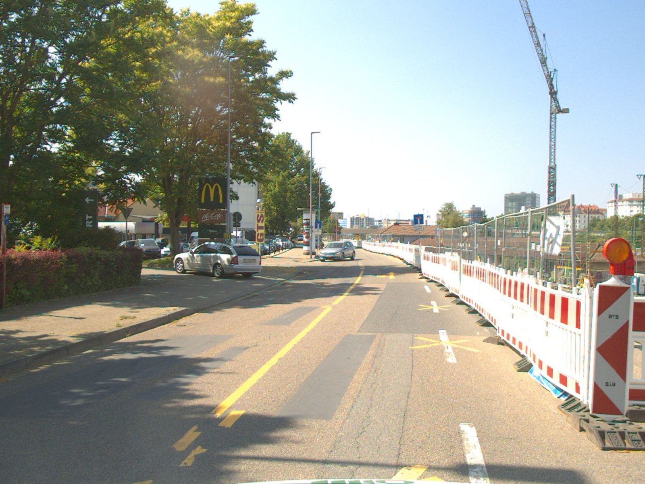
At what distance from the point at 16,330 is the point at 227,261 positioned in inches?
612

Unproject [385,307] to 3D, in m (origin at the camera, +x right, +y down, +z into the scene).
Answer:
(1.46, 1.45, 15.19)

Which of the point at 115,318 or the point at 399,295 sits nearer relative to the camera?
the point at 115,318

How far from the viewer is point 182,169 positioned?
110 ft

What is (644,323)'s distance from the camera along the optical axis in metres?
5.73

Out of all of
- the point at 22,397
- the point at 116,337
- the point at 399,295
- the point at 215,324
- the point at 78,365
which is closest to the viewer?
the point at 22,397

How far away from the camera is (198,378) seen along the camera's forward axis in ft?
24.6

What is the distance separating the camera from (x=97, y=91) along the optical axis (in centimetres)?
2025

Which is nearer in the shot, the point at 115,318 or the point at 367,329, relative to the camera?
the point at 367,329

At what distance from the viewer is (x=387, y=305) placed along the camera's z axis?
15595 mm

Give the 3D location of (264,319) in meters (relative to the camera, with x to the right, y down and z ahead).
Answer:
(-1.18, 1.51, 13.30)

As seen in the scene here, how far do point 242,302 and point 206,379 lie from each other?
1030cm

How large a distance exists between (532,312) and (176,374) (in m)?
4.44

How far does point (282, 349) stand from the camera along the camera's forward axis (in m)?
9.46

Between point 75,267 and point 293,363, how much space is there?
9.38 m

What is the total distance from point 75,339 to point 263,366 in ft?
11.3

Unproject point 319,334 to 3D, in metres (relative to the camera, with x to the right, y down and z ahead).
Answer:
(-0.06, 1.47, 10.93)

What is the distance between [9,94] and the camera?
23754 millimetres

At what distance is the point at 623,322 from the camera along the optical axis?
5.23 metres

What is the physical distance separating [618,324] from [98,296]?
14463mm

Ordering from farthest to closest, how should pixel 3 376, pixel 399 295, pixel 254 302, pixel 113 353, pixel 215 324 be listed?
pixel 399 295, pixel 254 302, pixel 215 324, pixel 113 353, pixel 3 376

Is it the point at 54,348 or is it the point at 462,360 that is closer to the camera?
the point at 462,360

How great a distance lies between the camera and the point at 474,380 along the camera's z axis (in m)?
7.22
